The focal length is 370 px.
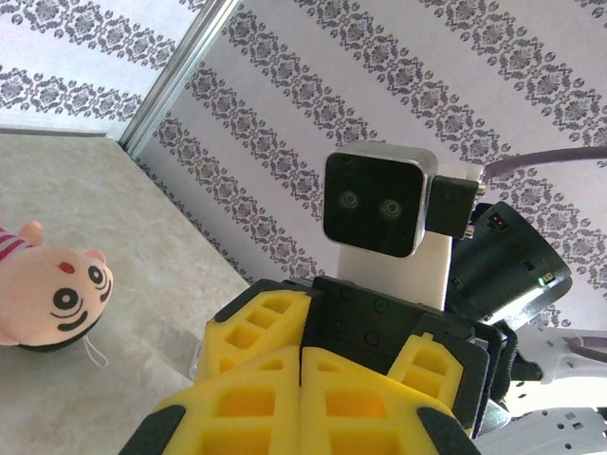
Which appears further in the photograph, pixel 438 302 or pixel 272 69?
pixel 272 69

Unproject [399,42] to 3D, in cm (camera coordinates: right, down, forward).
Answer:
(17.7, -32.6, 63.9)

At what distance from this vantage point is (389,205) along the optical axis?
149 mm

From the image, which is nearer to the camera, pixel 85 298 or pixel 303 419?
pixel 303 419

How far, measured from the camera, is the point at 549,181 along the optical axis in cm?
61.8

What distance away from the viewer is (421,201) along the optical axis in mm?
142

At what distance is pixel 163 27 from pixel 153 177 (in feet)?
1.05

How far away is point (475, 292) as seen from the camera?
20.8 cm

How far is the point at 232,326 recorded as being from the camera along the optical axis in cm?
13.1

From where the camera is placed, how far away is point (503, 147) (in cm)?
62.4

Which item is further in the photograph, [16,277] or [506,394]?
[16,277]

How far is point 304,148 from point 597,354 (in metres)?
0.55

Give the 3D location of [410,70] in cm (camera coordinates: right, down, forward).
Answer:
(19.6, -27.8, 64.3)

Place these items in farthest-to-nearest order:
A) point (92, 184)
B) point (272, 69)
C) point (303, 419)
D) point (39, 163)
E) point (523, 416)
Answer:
point (272, 69)
point (92, 184)
point (39, 163)
point (523, 416)
point (303, 419)

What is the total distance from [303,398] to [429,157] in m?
0.11

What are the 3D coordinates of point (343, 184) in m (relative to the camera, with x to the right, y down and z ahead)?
(0.019, -0.019, 0.154)

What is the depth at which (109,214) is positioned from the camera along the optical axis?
0.61 metres

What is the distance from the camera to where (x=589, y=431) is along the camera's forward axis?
0.36 metres

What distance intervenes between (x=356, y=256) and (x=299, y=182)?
0.58 metres

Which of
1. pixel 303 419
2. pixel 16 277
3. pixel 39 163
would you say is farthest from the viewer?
pixel 39 163

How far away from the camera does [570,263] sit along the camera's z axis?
63.2 cm

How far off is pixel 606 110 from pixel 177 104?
776mm

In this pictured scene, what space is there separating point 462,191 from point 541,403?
0.24 metres
